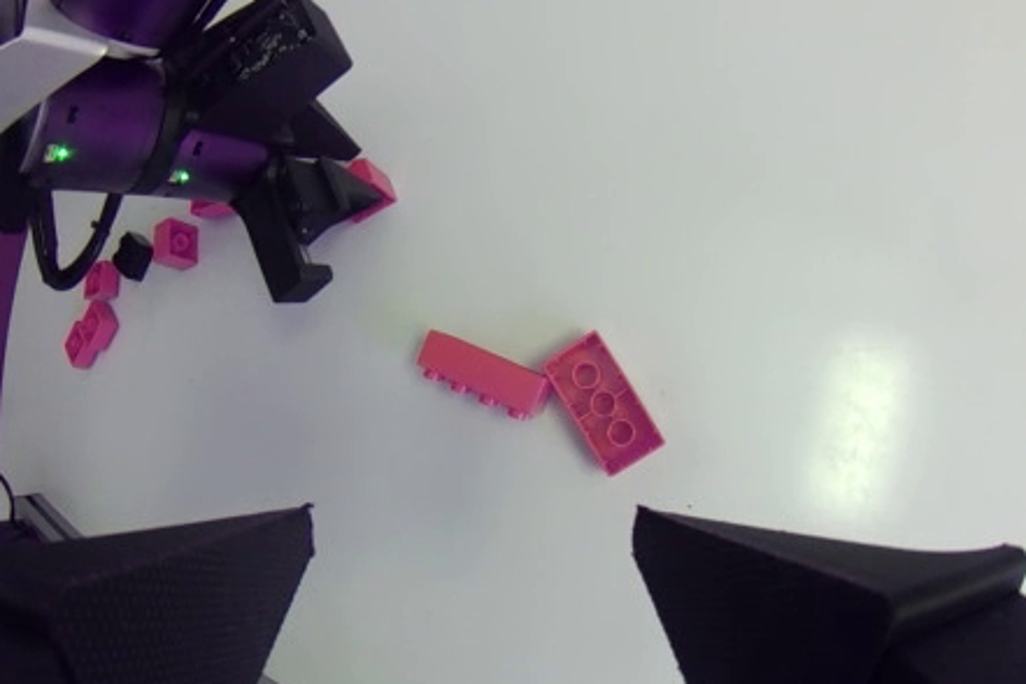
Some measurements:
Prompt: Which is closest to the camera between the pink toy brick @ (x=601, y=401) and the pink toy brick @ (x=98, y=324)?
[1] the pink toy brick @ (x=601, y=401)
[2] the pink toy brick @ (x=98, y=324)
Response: [1]

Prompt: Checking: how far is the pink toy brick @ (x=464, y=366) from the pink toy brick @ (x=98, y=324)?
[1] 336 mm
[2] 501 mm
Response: [1]

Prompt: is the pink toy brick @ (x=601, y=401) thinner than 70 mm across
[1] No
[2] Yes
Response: [2]

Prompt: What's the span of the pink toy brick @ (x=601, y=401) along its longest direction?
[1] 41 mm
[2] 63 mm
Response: [2]

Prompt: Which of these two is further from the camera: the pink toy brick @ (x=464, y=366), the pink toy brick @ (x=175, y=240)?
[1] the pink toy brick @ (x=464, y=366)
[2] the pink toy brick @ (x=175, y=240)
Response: [2]

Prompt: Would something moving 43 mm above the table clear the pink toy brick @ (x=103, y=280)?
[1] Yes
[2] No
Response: [1]

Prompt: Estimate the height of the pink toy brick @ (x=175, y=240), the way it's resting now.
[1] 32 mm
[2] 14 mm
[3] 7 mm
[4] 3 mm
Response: [1]

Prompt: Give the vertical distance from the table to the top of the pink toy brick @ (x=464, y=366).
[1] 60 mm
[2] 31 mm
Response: [2]

